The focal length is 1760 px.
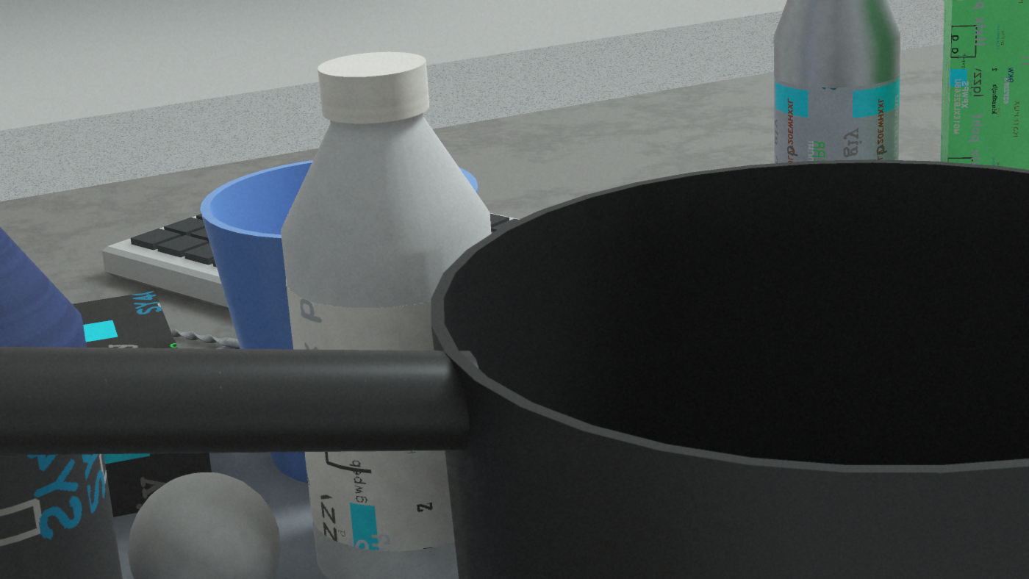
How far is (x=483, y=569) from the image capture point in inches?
15.27

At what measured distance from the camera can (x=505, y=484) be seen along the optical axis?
0.365m

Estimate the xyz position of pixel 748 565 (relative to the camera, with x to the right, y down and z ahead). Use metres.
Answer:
(0.044, 0.051, 0.328)

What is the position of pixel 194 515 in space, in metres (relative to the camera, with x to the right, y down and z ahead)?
(-0.088, 0.062, 0.484)

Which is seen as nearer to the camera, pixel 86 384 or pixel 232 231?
pixel 86 384

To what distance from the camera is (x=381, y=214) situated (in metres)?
0.478

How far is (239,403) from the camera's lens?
35.8cm

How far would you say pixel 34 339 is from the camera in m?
0.413

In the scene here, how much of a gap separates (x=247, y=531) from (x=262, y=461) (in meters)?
0.118

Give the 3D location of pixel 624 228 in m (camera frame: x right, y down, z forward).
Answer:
(0.030, -0.017, 0.489)

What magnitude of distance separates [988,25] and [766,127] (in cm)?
32.7

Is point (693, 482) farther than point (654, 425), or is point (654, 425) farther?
point (654, 425)

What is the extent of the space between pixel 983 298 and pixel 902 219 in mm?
32

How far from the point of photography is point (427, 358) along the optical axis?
377mm

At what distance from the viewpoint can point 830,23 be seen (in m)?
0.669

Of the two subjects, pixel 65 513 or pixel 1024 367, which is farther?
pixel 1024 367

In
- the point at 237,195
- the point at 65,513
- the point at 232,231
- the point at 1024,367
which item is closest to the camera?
the point at 65,513

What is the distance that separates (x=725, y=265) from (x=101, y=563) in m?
0.191

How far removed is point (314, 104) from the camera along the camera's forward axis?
16.486 feet

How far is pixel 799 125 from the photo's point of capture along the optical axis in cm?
68.6

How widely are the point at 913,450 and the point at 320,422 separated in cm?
22.2

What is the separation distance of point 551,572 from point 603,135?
634mm

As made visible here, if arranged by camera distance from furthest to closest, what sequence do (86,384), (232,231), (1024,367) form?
1. (232,231)
2. (1024,367)
3. (86,384)
